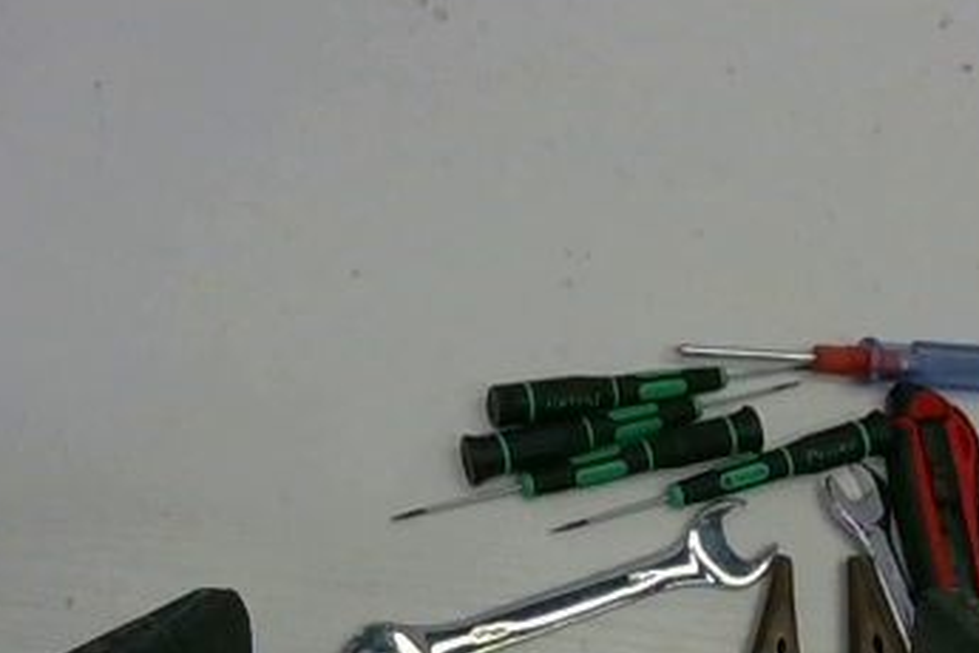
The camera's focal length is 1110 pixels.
[request] Which side border of the image, right or left, has more space between it and the blue-and-red screwdriver at pixel (912, 361)?
[reply] left
[request] Which direction, right or left, in the camera's frame, would you tell someone to slide the blue-and-red screwdriver at pixel (912, 361) so it sits level with the gripper side to side?
[reply] left
[request] If y grows downward from the top of the photo, does the blue-and-red screwdriver at pixel (912, 361) have a smaller y than the silver wrench at pixel (551, 617)?
[reply] yes
